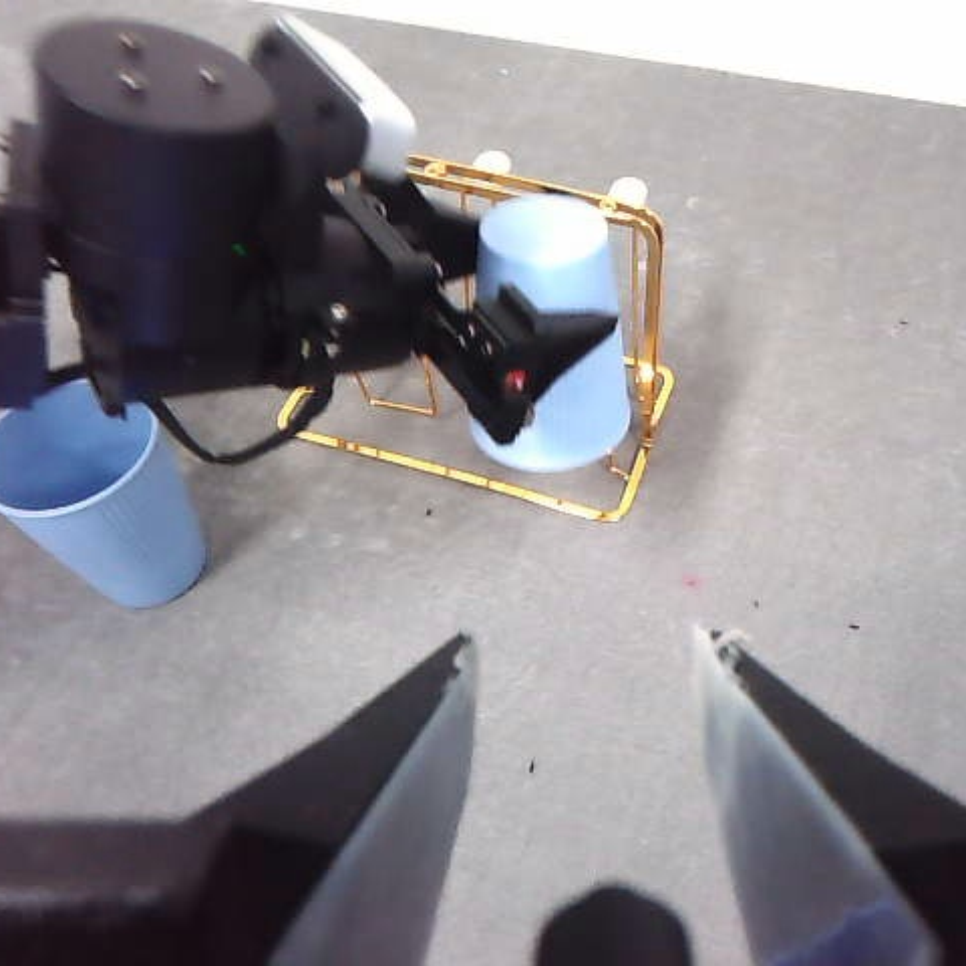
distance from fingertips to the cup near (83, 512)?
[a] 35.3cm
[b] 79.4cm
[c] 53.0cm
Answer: [a]
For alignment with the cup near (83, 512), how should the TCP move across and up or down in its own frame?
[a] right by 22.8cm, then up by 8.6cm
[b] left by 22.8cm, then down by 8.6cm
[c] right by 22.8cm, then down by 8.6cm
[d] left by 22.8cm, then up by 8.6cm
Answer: [b]
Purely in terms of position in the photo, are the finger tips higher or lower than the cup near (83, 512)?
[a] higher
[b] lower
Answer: [b]
